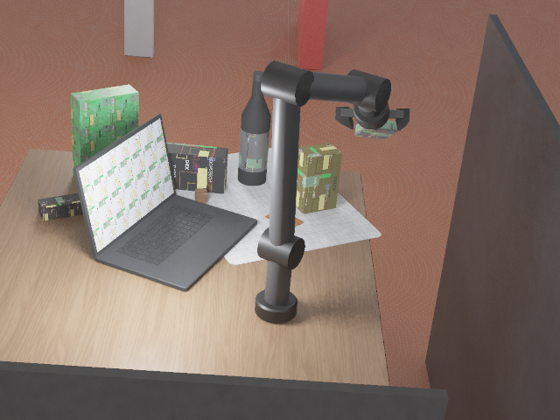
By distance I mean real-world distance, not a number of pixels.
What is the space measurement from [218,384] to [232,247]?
913 mm

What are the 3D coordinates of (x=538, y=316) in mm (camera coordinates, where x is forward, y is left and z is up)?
(1935, -498, -205)

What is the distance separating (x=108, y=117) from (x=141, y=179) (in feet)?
0.746

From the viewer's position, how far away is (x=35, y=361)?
6.350 ft

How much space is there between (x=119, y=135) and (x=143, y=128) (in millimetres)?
192

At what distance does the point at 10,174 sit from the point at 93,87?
92.9cm

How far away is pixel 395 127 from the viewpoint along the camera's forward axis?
2270 mm

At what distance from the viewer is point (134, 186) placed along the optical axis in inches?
93.10

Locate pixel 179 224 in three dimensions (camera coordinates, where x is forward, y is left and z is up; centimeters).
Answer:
(240.3, 24.0, -3.5)

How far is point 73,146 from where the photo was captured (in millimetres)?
2553

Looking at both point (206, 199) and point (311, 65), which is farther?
point (311, 65)

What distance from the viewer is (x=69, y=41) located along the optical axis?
522.7 cm

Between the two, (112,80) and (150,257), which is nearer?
(150,257)

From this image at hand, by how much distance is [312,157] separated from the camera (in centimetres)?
244.8

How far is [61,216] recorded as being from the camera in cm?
241.0

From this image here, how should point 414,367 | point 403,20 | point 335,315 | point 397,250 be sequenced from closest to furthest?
point 335,315
point 414,367
point 397,250
point 403,20

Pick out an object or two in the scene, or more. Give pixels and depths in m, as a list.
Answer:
- laptop [151, 213]: 2.439 m
- bottle [255, 136]: 2.559 m

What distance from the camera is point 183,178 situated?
8.407 feet
